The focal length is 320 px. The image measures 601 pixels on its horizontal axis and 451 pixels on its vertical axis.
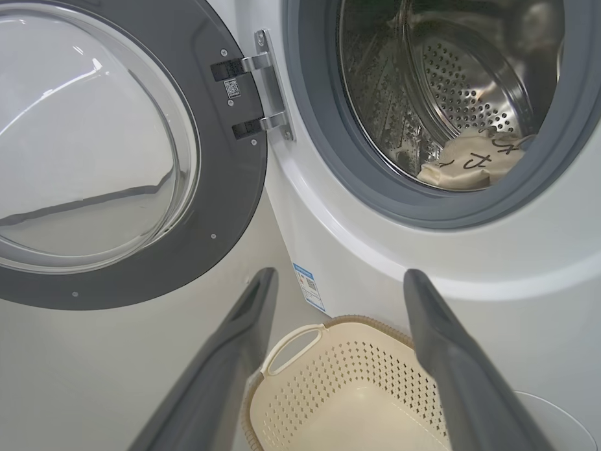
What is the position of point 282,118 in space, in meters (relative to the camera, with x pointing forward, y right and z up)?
(0.477, -0.026, 0.154)

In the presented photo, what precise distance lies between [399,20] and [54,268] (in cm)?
72.8

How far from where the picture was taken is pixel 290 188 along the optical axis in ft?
1.762

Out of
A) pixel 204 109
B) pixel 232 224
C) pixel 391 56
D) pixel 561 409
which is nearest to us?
pixel 561 409

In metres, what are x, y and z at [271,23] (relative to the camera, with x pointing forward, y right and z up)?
(0.415, -0.035, 0.248)

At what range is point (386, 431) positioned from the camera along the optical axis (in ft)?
1.516

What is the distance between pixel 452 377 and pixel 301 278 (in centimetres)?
62.6

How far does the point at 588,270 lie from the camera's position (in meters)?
0.229

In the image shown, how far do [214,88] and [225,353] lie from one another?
1.381 ft

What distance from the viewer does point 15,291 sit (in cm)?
44.9

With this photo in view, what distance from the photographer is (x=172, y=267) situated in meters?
0.500

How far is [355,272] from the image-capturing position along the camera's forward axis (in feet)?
1.636

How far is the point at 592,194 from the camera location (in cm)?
21.9

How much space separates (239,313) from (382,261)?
38.5 centimetres

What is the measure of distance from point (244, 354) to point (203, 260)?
45.6cm

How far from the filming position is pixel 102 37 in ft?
1.210

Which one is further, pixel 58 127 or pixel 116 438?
pixel 116 438

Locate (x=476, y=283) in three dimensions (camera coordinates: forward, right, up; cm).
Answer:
(33.5, 19.5, -6.4)

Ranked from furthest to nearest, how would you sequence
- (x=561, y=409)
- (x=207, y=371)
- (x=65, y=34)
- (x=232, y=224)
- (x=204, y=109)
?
(x=232, y=224) → (x=204, y=109) → (x=65, y=34) → (x=561, y=409) → (x=207, y=371)

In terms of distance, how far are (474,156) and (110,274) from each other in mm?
526

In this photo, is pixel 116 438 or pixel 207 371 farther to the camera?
pixel 116 438

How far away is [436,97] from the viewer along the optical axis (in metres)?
0.667

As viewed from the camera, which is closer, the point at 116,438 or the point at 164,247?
the point at 164,247
